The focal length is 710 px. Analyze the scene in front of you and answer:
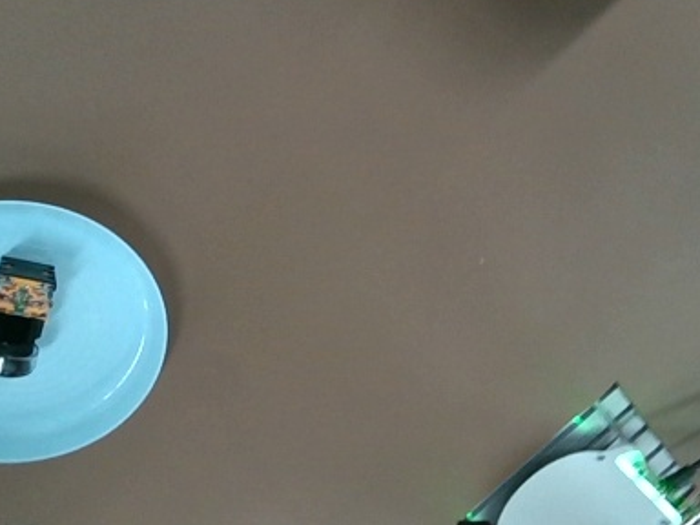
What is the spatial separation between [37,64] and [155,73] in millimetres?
66

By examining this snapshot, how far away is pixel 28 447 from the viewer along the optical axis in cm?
46.5

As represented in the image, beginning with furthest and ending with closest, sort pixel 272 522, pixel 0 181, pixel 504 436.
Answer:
pixel 504 436
pixel 272 522
pixel 0 181

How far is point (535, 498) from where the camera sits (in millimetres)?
644

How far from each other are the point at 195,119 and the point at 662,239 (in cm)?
39.9

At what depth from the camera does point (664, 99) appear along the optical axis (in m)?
0.54

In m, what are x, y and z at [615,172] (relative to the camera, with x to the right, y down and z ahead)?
(0.201, -0.069, 0.555)

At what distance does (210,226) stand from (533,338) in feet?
0.96

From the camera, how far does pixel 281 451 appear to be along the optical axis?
21.92 inches

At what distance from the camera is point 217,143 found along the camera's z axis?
0.44 meters

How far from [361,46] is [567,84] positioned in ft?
0.52

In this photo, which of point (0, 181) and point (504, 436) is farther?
point (504, 436)

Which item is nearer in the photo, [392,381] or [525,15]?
[525,15]

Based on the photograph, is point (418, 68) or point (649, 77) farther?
point (649, 77)

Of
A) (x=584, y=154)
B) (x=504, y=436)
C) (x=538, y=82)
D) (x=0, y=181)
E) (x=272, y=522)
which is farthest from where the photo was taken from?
(x=504, y=436)

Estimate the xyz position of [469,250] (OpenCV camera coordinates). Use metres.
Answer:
(0.088, -0.009, 0.539)

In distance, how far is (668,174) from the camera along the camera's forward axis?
0.57 meters

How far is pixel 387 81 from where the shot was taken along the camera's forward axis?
1.508 ft

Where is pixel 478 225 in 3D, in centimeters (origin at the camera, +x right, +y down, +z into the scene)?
(9.4, -2.8, 53.1)

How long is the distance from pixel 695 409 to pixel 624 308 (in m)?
0.17

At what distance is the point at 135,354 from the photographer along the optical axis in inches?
18.50

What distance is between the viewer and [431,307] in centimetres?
54.8

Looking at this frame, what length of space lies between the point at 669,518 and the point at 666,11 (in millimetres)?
415
